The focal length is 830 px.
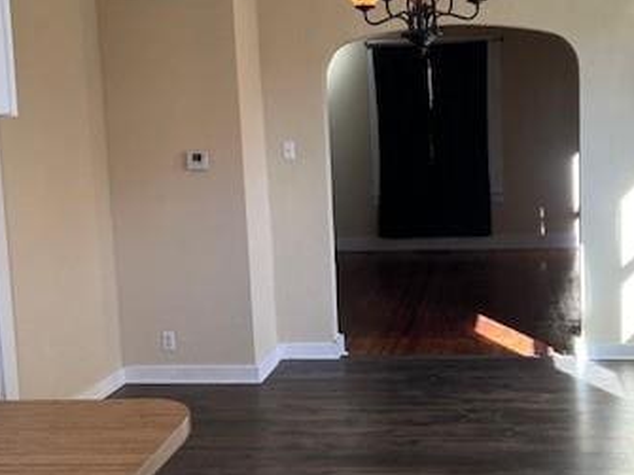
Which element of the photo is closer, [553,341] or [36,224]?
[36,224]

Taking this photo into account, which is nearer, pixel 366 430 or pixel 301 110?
pixel 366 430

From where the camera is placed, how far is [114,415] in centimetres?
175

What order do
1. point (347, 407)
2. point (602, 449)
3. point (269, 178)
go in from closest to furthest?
point (602, 449), point (347, 407), point (269, 178)

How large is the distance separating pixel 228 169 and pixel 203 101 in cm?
41

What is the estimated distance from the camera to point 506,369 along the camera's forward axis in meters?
4.86

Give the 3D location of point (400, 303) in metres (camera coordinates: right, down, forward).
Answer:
(0.69, 0.54, 6.79)

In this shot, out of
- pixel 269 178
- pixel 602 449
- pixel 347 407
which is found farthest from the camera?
pixel 269 178

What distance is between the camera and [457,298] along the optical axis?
22.5 feet

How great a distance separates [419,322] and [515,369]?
4.45 feet

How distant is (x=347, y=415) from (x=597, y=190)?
1959 millimetres

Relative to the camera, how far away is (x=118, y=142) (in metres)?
4.87

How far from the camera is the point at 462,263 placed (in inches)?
329

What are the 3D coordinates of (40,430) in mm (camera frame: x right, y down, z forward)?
(-538, 378, 1697)

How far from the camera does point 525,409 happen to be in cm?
417

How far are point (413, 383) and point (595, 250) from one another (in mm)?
1337

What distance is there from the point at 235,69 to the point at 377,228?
16.2ft

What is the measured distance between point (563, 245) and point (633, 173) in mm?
4256

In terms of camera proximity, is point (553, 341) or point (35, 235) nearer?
point (35, 235)

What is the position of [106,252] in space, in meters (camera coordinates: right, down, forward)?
(-1.20, 0.08, 4.91)

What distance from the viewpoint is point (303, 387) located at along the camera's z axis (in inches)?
188

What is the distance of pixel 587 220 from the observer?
4775 millimetres

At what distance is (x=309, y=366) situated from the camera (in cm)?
517
